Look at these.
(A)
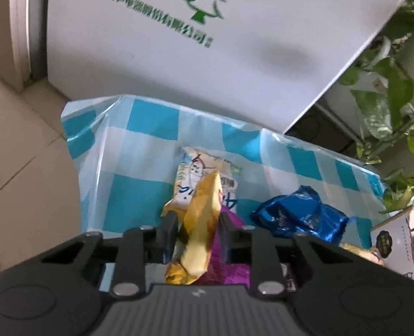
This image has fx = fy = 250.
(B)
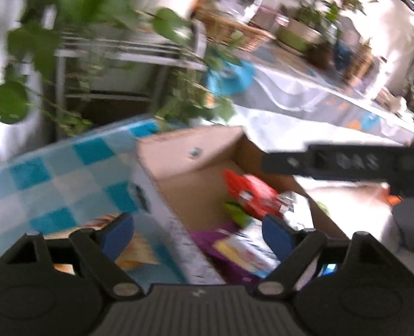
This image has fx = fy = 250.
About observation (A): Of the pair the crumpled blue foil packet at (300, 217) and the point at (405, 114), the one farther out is the point at (405, 114).
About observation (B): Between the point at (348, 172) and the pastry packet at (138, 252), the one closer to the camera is the point at (348, 172).
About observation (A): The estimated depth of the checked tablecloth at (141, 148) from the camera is 23.9 cm.
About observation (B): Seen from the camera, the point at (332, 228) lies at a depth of 30.8 cm.
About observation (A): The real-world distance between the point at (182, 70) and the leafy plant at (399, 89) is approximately 31.0 cm.
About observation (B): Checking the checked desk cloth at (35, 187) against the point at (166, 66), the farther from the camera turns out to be the point at (166, 66).
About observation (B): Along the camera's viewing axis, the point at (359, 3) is 58.6 cm out.
